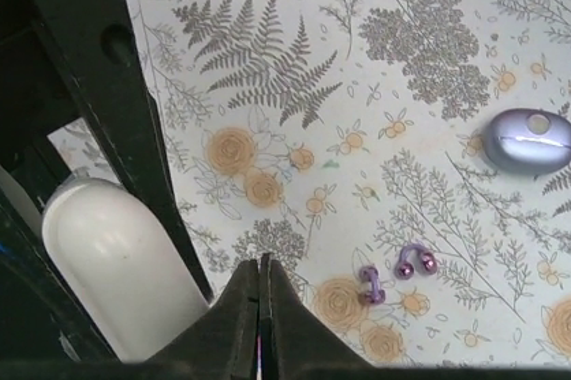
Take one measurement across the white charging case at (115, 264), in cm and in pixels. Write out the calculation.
Real span ≈ 2.7 cm
Endpoints: (75, 292), (164, 231)
Span in the image = √((164 − 75)² + (292 − 231)²) = 108 px
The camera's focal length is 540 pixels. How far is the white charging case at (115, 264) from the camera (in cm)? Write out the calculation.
Depth = focal length × real span / span in the image = 540 × 2.7 / 108 = 13.5 cm
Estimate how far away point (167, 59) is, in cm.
45.2
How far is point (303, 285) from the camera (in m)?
0.408
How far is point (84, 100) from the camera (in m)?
0.129
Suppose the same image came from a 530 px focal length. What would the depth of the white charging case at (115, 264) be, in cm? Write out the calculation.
Depth = focal length × real span / span in the image = 530 × 2.7 / 108 = 13.2 cm
